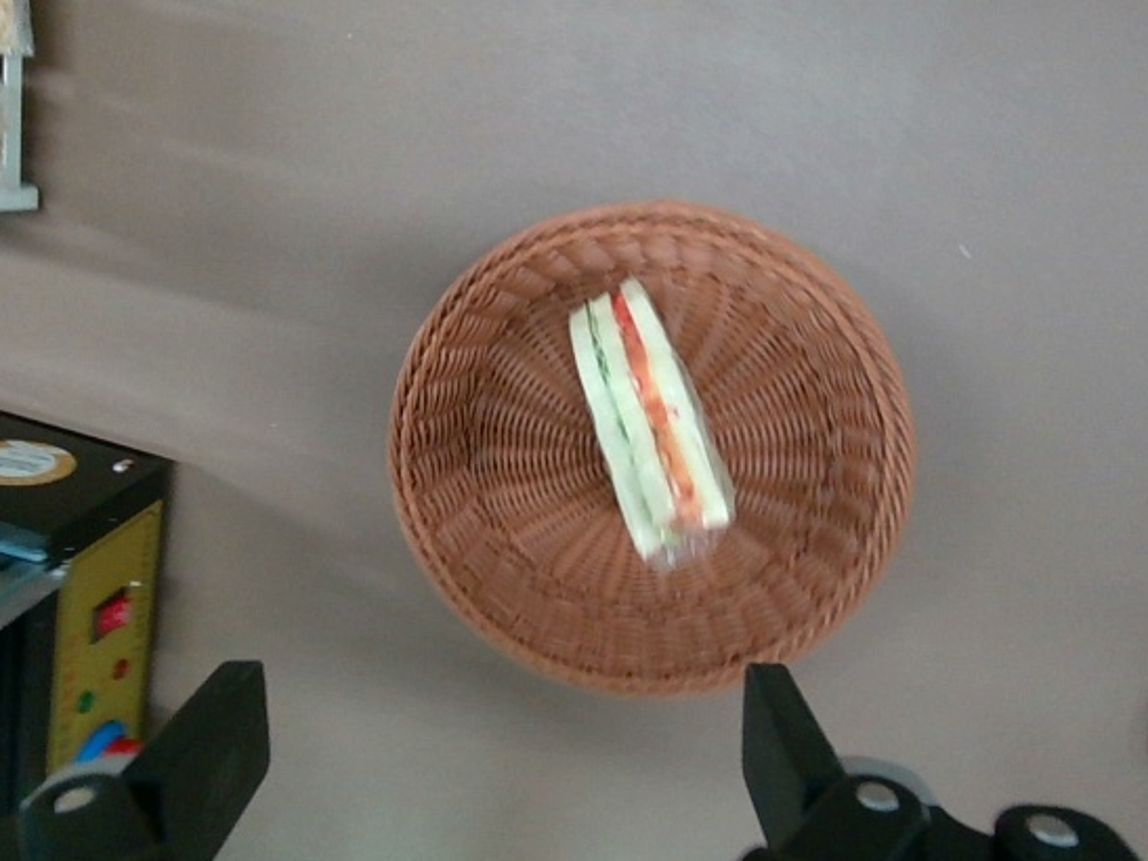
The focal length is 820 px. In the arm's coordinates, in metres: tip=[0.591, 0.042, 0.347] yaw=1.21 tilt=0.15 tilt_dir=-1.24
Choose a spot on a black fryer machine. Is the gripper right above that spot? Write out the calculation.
Black fryer machine: pixel (22, 593)
Where the gripper would land: (606, 378)
Offset right in the picture ≈ -0.300 m
Offset up in the picture ≈ -0.103 m
Picture right, in the arm's axes = (cos(yaw), sin(yaw)) = (cos(1.21), sin(1.21)) = (0.353, 0.936)
Picture up, in the arm's axes = (-sin(yaw), cos(yaw)) = (-0.936, 0.353)
Move = offset right × picture right + offset up × picture up = -0.300 × (0.353, 0.936) + (-0.103) × (-0.936, 0.353) = (-0.009, -0.317) m
New position = tip + move = (0.591, 0.042) + (-0.009, -0.317) = (0.582, -0.275) m
Length of the move = √((-0.009)² + (-0.317)²) = 0.317 m
Lined up (within 0.02 m)? 0.317 ≥ 0.02, so no
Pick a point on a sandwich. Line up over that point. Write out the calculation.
Sandwich: pixel (653, 425)
Where the gripper would land: (606, 378)
Offset right in the picture ≈ 0.025 m
Offset up in the picture ≈ -0.018 m
Picture right, in the arm's axes = (cos(yaw), sin(yaw)) = (cos(1.21), sin(1.21)) = (0.353, 0.936)
Picture up, in the arm's axes = (-sin(yaw), cos(yaw)) = (-0.936, 0.353)
Move = offset right × picture right + offset up × picture up = 0.025 × (0.353, 0.936) + (-0.018) × (-0.936, 0.353) = (0.026, 0.017) m
New position = tip + move = (0.591, 0.042) + (0.026, 0.017) = (0.617, 0.059) m
Length of the move = √(0.026² + 0.017²) = 0.031 m
Lined up before the move (within 0.02 m)? 0.031 ≥ 0.02, so no
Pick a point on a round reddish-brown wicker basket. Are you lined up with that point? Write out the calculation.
Round reddish-brown wicker basket: pixel (494, 528)
Where the gripper would land: (606, 378)
Offset right in the picture ≈ -0.077 m
Offset up in the picture ≈ -0.113 m
Picture right, in the arm's axes = (cos(yaw), sin(yaw)) = (cos(1.21), sin(1.21)) = (0.353, 0.936)
Picture up, in the arm's axes = (-sin(yaw), cos(yaw)) = (-0.936, 0.353)
Move = offset right × picture right + offset up × picture up = -0.077 × (0.353, 0.936) + (-0.113) × (-0.936, 0.353) = (0.079, -0.112) m
New position = tip + move = (0.591, 0.042) + (0.079, -0.112) = (0.670, -0.070) m
Length of the move = √(0.079² + (-0.112)²) = 0.137 m
Lined up (within 0.02 m)? 0.137 ≥ 0.02, so no
